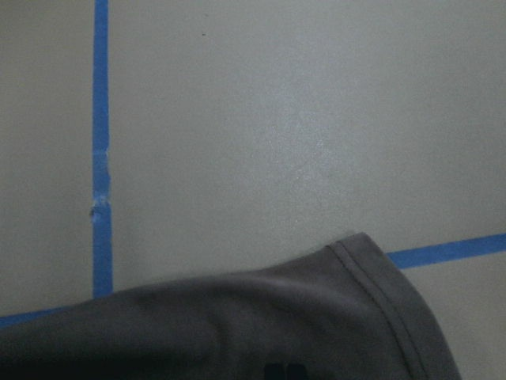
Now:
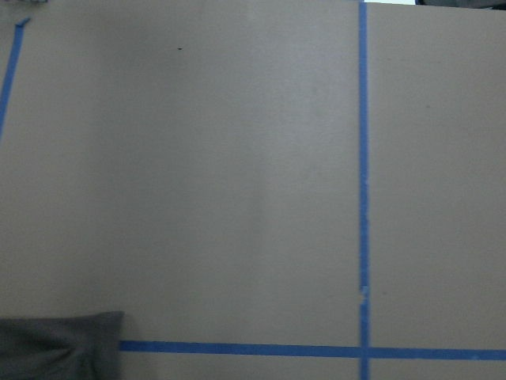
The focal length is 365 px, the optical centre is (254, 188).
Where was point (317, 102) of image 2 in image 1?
out of view
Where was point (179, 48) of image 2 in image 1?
out of view
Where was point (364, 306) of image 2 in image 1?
out of view
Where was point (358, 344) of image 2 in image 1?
out of view
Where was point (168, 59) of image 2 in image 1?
out of view
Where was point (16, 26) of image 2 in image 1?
out of view
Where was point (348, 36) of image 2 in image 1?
out of view
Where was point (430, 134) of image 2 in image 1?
out of view
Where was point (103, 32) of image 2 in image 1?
out of view
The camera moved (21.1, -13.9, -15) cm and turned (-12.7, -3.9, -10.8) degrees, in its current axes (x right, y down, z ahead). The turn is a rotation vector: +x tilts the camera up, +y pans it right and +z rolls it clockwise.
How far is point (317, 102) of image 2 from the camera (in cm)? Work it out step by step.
In image 1: out of view, so can't triangulate
Estimated depth ≈ 41.7 cm
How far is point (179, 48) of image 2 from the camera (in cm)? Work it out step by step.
In image 1: out of view, so can't triangulate
Estimated depth ≈ 42.8 cm
